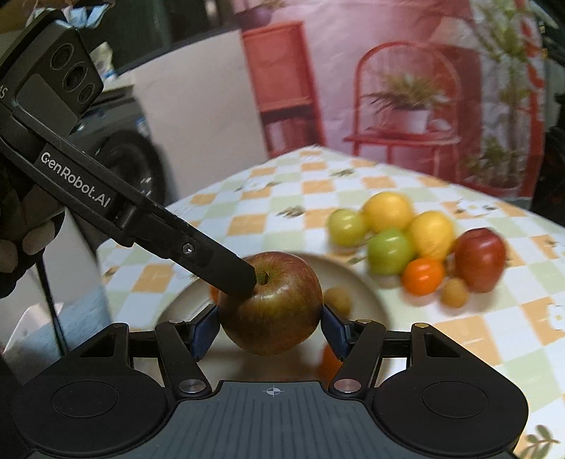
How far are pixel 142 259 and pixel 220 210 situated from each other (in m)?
0.155

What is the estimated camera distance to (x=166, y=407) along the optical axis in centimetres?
4.7

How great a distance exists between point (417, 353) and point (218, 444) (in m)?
0.060

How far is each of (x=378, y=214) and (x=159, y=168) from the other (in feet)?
3.923

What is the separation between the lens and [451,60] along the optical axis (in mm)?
565

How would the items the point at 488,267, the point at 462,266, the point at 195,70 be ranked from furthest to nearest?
1. the point at 195,70
2. the point at 462,266
3. the point at 488,267

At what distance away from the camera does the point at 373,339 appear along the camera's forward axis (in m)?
0.083

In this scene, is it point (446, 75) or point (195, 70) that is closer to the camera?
point (446, 75)

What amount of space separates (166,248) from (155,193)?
1234mm

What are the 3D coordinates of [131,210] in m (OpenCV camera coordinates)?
(-0.047, -0.012, 0.080)

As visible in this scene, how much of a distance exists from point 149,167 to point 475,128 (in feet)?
4.693

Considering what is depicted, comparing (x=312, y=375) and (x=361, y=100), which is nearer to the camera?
(x=312, y=375)

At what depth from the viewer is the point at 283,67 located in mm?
707

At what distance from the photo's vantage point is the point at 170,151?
1246 mm

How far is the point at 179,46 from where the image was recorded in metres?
0.948

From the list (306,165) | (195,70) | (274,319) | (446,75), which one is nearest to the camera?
(274,319)

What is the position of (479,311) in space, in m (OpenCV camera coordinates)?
(0.194, 0.060, 0.182)

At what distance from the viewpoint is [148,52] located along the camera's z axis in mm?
1022

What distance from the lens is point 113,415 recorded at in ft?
0.131

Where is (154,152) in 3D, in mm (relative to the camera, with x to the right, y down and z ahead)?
(-569, -464, 1152)

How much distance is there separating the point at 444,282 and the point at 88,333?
403 millimetres

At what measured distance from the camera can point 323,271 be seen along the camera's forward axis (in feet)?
0.819

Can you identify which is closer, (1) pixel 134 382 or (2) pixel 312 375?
(1) pixel 134 382
